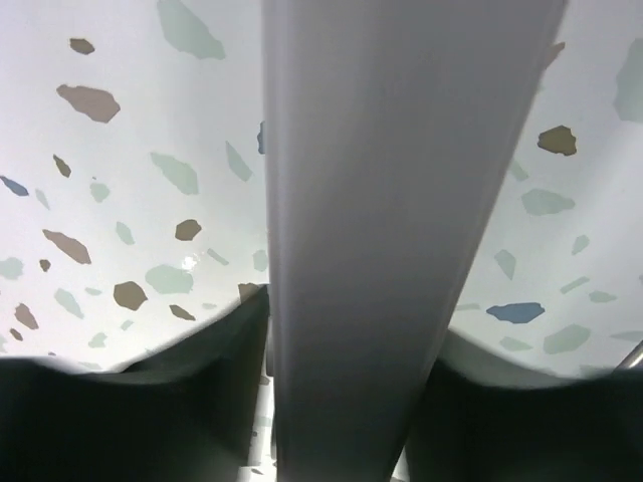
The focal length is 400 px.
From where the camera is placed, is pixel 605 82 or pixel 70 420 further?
pixel 605 82

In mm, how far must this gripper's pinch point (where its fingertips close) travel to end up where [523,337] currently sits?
91

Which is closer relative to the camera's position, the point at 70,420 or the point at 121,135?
the point at 70,420

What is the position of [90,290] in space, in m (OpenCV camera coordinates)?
(-0.116, 0.021, 0.191)

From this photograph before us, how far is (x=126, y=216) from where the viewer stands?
16.0cm

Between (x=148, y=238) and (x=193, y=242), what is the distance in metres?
0.02

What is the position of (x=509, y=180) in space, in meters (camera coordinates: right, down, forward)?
(0.059, -0.022, 0.128)

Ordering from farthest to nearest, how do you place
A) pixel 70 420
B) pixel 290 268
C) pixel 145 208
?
1. pixel 145 208
2. pixel 290 268
3. pixel 70 420

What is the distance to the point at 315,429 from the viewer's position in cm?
9.8

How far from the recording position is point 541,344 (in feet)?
0.56

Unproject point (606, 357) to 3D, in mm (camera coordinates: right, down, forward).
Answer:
(121, 49, 171)

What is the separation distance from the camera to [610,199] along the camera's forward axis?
0.13m

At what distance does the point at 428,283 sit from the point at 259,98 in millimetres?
84

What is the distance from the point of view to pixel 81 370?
23.7cm

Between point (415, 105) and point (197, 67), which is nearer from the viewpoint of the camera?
point (415, 105)

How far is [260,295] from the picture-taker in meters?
0.14

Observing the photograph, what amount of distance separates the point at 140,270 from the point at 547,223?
167mm

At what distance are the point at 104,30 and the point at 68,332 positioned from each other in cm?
16.7

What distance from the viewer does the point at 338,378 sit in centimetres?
8.6

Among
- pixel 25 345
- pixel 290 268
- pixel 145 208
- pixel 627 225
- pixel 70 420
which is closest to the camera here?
pixel 70 420

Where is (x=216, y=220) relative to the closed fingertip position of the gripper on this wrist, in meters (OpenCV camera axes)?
(-0.043, -0.028, 0.005)

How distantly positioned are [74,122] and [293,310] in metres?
0.12

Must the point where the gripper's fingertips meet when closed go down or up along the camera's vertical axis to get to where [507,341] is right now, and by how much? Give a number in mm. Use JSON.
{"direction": "down", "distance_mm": 24}

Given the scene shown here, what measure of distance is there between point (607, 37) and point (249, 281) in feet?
0.48

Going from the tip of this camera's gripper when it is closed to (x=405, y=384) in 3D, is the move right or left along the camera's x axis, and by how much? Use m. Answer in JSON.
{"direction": "right", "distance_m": 0.018}

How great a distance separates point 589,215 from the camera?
13.2cm

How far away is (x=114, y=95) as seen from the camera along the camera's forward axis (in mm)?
130
